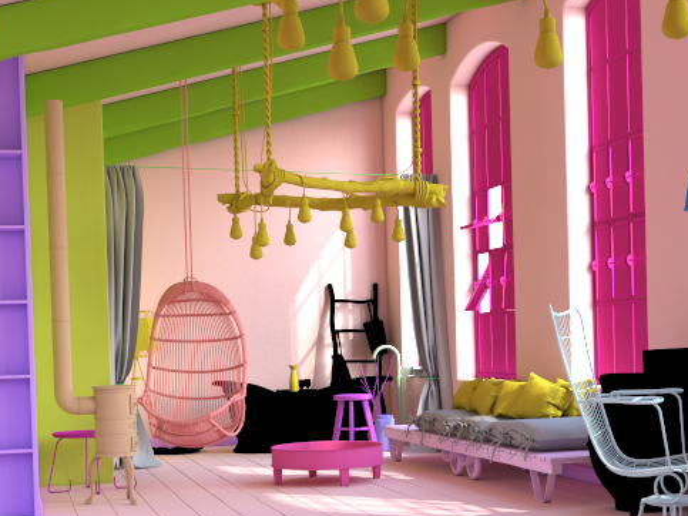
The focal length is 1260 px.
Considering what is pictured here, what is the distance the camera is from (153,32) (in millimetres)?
9135

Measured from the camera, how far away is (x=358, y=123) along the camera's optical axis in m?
14.4

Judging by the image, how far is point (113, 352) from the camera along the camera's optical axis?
11.5 m

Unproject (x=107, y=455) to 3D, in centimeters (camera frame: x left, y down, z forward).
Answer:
(164, 137, 873)

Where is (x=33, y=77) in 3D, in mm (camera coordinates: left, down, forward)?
(2239, -1289, 9345)

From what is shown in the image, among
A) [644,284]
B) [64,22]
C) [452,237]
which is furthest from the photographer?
[452,237]

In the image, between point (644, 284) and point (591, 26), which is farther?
point (591, 26)

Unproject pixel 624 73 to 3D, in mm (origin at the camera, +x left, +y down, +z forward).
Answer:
(-2030, -1325, 9242)

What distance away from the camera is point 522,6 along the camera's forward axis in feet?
34.5

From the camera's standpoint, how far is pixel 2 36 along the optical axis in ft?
24.0

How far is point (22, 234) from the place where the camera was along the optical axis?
326 inches

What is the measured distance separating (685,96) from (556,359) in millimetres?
2643

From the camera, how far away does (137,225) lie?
38.8ft

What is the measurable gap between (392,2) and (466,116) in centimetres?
243

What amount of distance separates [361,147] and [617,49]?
532 centimetres

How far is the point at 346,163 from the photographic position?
46.9ft

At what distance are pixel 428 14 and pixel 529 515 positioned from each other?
4.35 meters

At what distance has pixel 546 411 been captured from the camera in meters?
9.13

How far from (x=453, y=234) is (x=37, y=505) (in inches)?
216

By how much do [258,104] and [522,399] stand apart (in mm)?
5740

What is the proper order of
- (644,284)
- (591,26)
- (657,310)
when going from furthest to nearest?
(591,26), (644,284), (657,310)

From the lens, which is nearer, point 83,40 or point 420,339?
point 83,40
